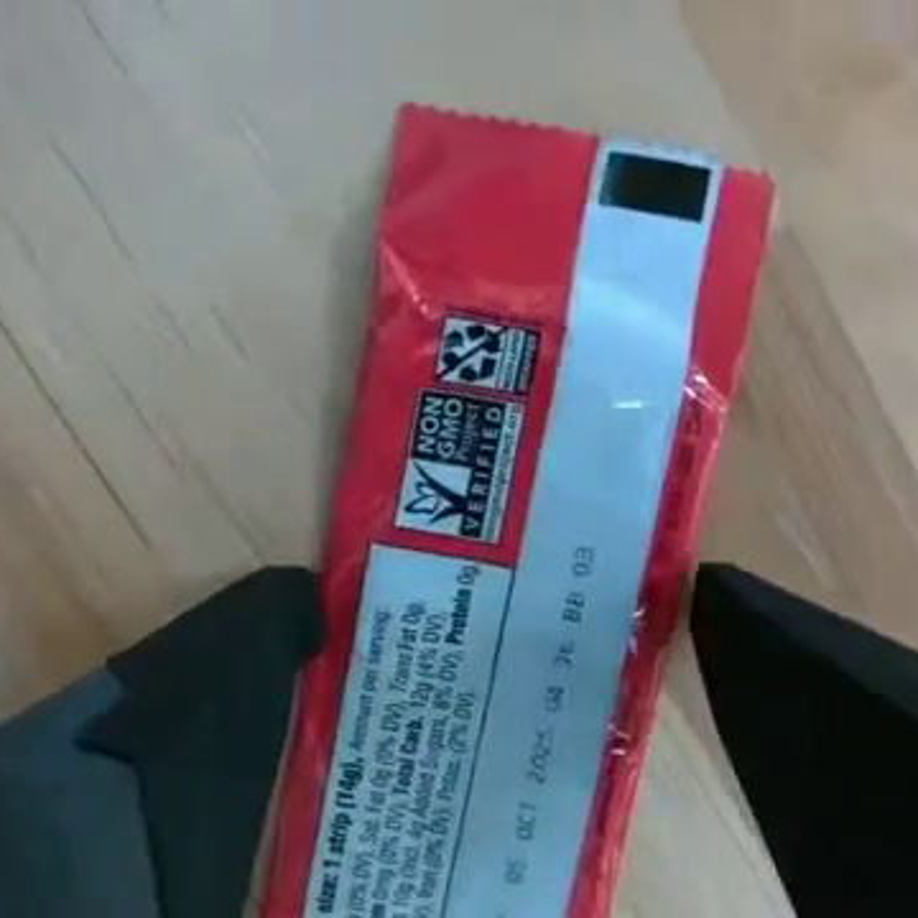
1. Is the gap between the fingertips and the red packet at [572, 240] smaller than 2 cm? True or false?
False
